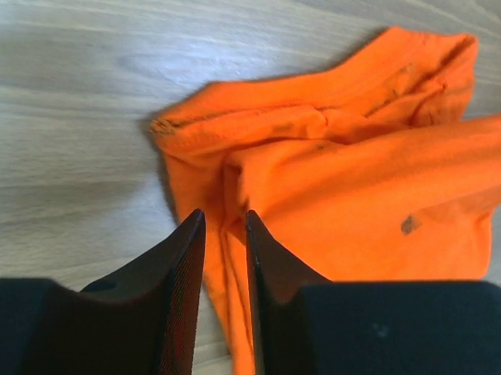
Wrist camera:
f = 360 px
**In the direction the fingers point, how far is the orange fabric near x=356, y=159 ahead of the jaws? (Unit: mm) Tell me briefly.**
50 millimetres in the pointing direction.

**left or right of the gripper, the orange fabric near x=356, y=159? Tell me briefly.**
For the orange fabric near x=356, y=159, it's right.

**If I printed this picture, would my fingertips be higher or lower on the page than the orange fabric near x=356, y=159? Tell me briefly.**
The fingertips are lower in the picture.

